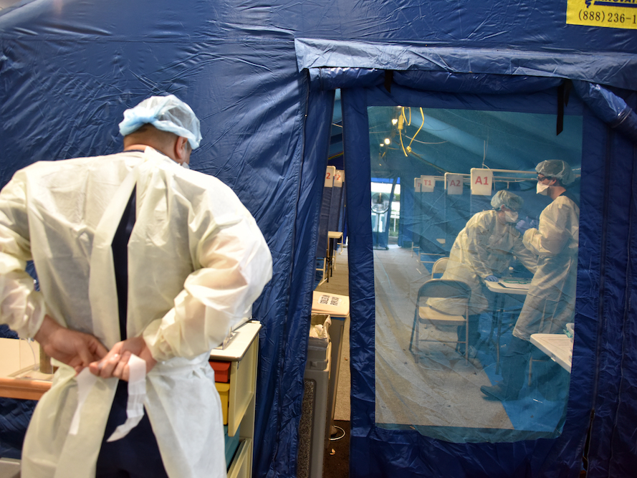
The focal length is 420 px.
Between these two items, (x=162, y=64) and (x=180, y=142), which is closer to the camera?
(x=180, y=142)

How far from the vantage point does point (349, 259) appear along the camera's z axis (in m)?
1.94

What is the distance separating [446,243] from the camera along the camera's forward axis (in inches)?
76.8

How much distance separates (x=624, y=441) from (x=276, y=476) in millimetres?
1632

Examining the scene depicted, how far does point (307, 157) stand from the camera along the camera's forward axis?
1.91m

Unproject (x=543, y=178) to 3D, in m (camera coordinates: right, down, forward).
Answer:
(1.04, -0.28, 1.90)

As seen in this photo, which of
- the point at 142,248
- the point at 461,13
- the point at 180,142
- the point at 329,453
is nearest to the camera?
the point at 142,248

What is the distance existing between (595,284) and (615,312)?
0.53ft

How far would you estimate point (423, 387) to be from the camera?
197 cm

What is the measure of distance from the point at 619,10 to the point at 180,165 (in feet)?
6.73

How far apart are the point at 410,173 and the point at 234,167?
0.81 metres

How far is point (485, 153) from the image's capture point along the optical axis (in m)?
1.91

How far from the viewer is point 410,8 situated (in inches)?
74.0

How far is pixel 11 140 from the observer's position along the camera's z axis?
77.5 inches

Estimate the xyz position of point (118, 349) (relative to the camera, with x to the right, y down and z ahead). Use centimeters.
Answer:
(-44, 24, 92)

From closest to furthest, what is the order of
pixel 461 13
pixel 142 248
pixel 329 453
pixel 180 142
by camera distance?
1. pixel 142 248
2. pixel 180 142
3. pixel 461 13
4. pixel 329 453

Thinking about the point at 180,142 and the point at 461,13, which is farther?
the point at 461,13

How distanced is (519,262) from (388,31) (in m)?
1.22

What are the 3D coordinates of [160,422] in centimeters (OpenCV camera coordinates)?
(-36, 42, 96)

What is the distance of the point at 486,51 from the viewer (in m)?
1.83

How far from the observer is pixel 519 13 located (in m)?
1.86

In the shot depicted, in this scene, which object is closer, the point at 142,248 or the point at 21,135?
the point at 142,248

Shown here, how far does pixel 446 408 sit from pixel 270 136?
1.52 meters
